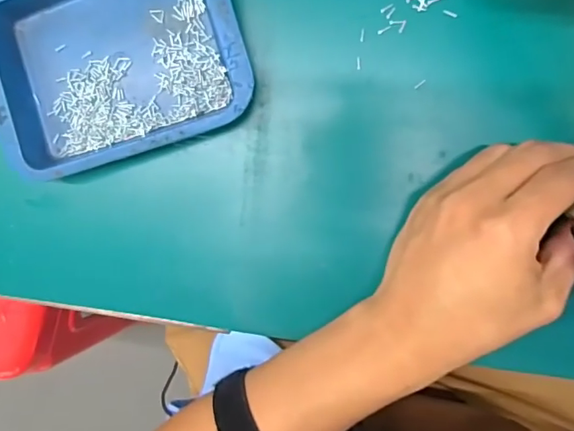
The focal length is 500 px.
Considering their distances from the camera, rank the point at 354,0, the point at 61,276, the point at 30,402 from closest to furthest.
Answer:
the point at 354,0 < the point at 61,276 < the point at 30,402

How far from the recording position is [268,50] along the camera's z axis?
294 millimetres

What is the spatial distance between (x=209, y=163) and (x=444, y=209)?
0.446 feet

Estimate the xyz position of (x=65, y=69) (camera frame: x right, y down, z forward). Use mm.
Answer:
(-141, -93, 299)

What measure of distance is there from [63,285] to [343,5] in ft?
0.813

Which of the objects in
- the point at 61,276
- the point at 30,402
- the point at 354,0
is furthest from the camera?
the point at 30,402

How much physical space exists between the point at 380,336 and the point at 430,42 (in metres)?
0.163

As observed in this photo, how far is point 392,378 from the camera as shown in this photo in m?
0.269

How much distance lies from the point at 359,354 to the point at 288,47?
17.4cm

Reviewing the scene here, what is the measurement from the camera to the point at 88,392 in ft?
5.205

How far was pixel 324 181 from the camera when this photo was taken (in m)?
0.305

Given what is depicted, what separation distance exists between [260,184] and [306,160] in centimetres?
3.1

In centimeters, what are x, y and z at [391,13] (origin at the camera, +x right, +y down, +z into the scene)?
(6.0, -11.7, 28.7)

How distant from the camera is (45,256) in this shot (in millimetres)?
325

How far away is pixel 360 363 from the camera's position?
0.888 ft

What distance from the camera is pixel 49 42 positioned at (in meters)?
0.294

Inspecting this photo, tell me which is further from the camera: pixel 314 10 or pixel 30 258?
pixel 30 258

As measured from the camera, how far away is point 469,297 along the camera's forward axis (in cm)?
24.6

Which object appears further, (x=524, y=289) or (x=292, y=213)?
(x=292, y=213)

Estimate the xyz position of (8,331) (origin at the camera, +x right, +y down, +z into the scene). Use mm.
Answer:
(-343, 142, 609)

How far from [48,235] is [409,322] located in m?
0.226

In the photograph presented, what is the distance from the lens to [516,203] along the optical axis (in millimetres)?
240

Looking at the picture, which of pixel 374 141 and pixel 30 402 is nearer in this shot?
pixel 374 141
